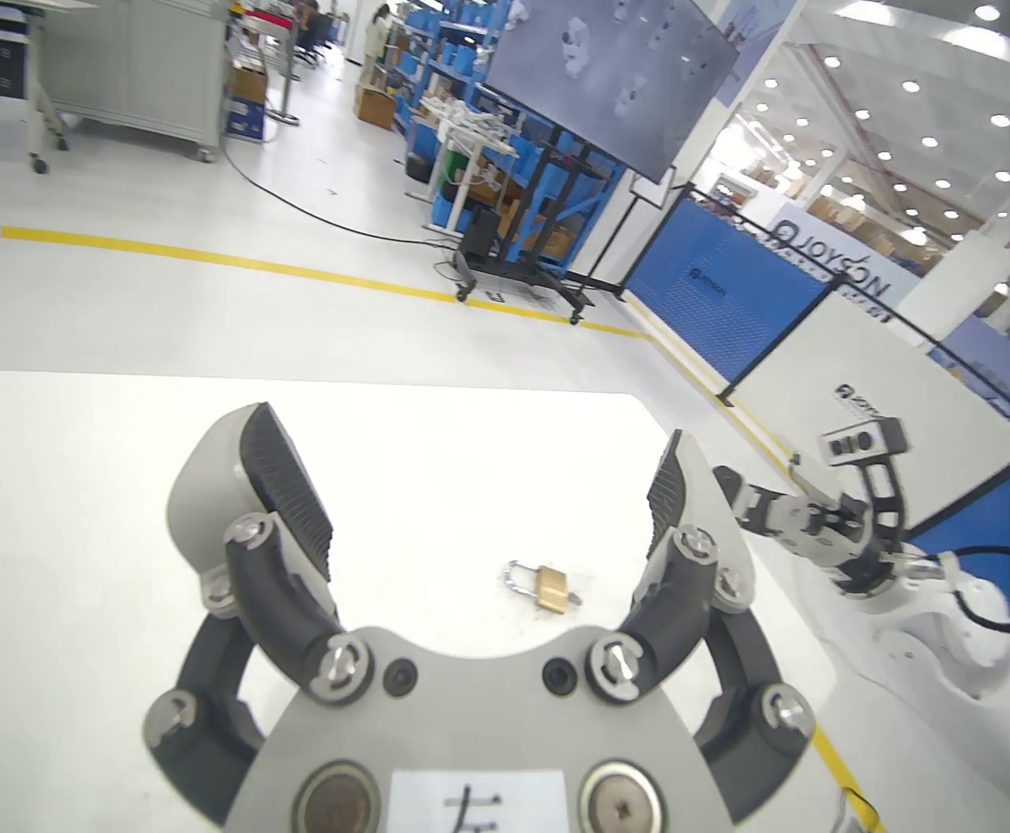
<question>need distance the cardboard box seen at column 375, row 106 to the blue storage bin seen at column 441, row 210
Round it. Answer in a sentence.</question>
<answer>It's about 124 inches.</answer>
